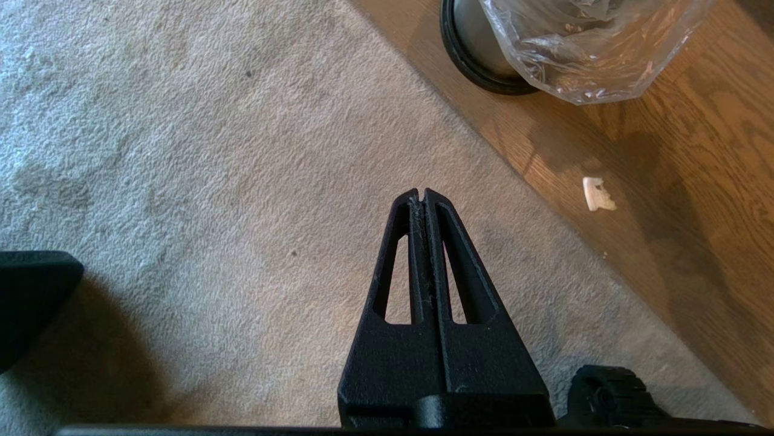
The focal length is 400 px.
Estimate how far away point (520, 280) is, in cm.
62.4
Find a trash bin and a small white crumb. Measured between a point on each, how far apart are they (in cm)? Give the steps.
Trash bin: at (478, 48), depth ~ 54.2 cm
Small white crumb: at (598, 194), depth ~ 61.8 cm
Difference in the image plane ~ 28.4 cm
Depth difference = 61.8 - 54.2 = 7.6 cm
Total distance = sqrt(difference in the image plane**2 + depth difference**2) = sqrt(28.4**2 + 7.6**2) = 29.4 cm
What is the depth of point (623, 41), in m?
0.352
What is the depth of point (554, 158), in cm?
61.4
